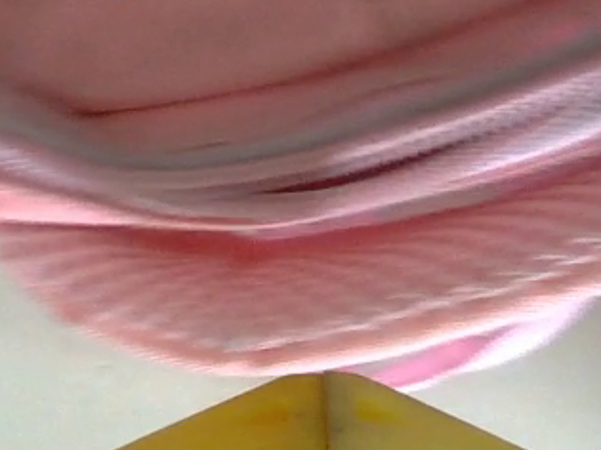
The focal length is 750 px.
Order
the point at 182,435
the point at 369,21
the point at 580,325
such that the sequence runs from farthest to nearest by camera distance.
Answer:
the point at 580,325, the point at 369,21, the point at 182,435

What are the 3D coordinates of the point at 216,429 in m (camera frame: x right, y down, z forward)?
(-0.008, 0.021, 0.079)

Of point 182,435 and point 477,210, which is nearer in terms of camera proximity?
point 182,435

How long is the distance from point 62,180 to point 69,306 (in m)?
0.022

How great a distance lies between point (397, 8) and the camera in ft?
0.339

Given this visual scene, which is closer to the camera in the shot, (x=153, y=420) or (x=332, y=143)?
(x=332, y=143)

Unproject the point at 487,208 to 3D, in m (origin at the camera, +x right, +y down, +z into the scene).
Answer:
(0.028, -0.003, 0.113)

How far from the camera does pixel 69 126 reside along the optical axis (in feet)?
0.371

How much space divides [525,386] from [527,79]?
3.56 inches

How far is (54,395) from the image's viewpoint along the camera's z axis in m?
0.190

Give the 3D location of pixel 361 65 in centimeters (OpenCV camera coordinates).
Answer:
(0.9, -2.3, 10.6)

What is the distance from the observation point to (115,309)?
120 millimetres

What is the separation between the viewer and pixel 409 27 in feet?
0.340

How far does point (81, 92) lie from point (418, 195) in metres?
0.054

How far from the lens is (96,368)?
0.186m

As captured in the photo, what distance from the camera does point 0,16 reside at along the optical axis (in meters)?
0.117

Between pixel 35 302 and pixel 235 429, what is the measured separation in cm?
12.1

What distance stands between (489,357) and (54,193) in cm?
10.0

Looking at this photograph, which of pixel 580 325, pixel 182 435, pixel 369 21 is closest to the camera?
pixel 182 435

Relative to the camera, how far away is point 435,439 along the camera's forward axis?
7.6 centimetres

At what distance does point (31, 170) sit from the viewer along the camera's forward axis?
0.110 meters
